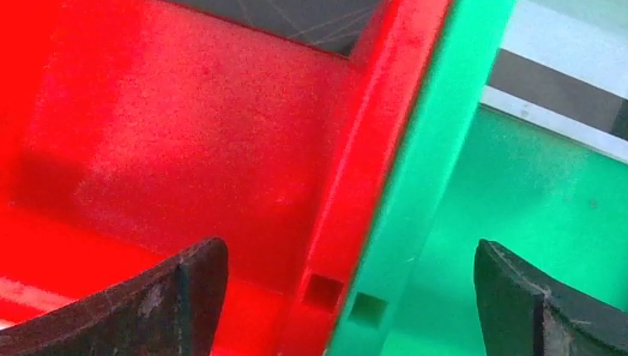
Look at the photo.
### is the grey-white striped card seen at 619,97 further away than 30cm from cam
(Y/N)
N

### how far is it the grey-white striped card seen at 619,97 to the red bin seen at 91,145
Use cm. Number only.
17.8

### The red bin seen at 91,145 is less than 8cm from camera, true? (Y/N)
N

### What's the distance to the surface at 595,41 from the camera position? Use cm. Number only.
16.5

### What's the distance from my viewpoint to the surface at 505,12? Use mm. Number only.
97

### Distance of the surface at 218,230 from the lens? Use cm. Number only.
18.3

